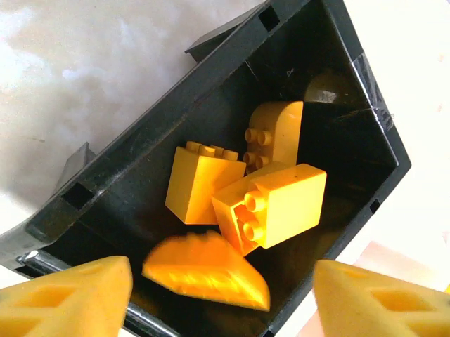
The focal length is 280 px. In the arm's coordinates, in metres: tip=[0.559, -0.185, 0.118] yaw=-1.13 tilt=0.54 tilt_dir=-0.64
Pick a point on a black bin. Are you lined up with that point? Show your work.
Black bin: at (105, 175)
Going straight down, the gripper lands at: (153, 197)
Error right in the picture ≈ -0.032 m
Error up in the picture ≈ 0.033 m
Picture right, in the arm's axes = (cos(yaw), sin(yaw)) = (cos(-1.13), sin(-1.13)) = (0.427, -0.904)
Picture up, in the arm's axes = (-sin(yaw), cos(yaw)) = (0.904, 0.427)
Move = error right * picture right + error up * picture up = -0.032 * (0.427, -0.904) + 0.033 * (0.904, 0.427) = (0.016, 0.043) m
Target = tip + move = (0.559, -0.185) + (0.016, 0.043) = (0.575, -0.142) m
Length of the move = sqrt(0.016^2 + 0.043^2) = 0.046 m
Lined up (within 0.02 m)? 0.046 >= 0.02, so no
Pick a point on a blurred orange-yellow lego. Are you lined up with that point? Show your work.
Blurred orange-yellow lego: at (207, 270)
Going straight down, the gripper lands at: (153, 197)
Error right in the picture ≈ 0.011 m
Error up in the picture ≈ -0.022 m
Picture right, in the arm's axes = (cos(yaw), sin(yaw)) = (cos(-1.13), sin(-1.13)) = (0.427, -0.904)
Picture up, in the arm's axes = (-sin(yaw), cos(yaw)) = (0.904, 0.427)
Move = error right * picture right + error up * picture up = 0.011 * (0.427, -0.904) + (-0.022) * (0.904, 0.427) = (-0.015, -0.019) m
Target = tip + move = (0.559, -0.185) + (-0.015, -0.019) = (0.544, -0.204) m
Length of the move = sqrt((-0.015)^2 + (-0.019)^2) = 0.024 m
Lined up (within 0.02 m)? 0.024 >= 0.02, so no
